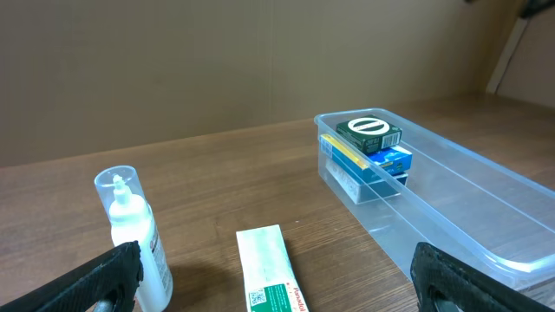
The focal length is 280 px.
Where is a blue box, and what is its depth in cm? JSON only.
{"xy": [392, 159], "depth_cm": 37.0}
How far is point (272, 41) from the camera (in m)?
0.578
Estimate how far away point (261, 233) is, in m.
0.315
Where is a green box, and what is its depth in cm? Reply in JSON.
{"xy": [368, 133], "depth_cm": 37.3}
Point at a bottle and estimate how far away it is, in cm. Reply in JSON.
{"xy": [116, 181], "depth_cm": 20.8}
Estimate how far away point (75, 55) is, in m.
0.459
